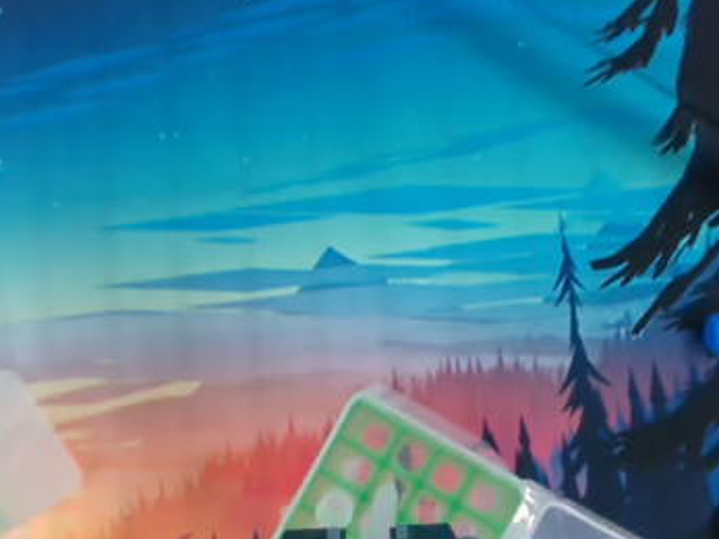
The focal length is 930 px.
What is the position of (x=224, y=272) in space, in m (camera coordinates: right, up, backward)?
(-0.079, -0.002, -0.548)

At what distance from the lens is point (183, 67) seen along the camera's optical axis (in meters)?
0.553

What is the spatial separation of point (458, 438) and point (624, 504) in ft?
0.331

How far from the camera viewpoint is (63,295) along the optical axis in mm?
553

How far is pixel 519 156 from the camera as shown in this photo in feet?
1.768

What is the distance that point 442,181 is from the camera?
0.541m

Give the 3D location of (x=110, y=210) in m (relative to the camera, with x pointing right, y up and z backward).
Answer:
(-0.146, 0.034, -0.553)

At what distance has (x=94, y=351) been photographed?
0.551 meters

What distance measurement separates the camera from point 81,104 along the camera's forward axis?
0.556 m

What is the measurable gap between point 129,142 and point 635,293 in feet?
1.003

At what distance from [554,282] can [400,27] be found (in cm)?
17.2

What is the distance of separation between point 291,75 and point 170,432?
0.719 feet

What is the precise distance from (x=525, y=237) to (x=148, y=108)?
0.232 meters

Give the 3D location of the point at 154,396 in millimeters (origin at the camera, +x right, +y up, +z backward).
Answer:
(-120, -74, -548)

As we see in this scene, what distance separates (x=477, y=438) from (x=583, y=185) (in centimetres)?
15.7

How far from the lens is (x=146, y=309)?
0.550 m

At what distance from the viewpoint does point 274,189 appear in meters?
0.548

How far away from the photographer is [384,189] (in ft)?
1.783
